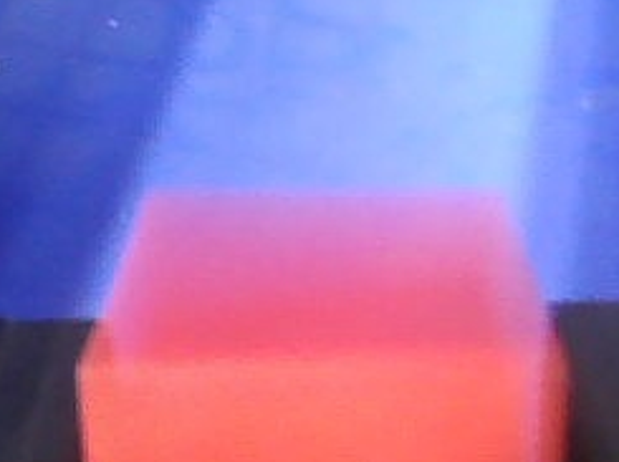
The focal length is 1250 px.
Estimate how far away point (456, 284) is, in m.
0.099
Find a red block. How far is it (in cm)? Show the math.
Pixel: (324, 385)
Endpoints: (87, 448), (559, 448)
Size in pixels = 559 - 87 = 472 px
True size ~ 3.5 cm
Depth = focal length * true size / size in pixels = 1250 * 3.5 / 472 = 9.3 cm
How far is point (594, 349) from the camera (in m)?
0.115
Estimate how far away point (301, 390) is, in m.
0.090
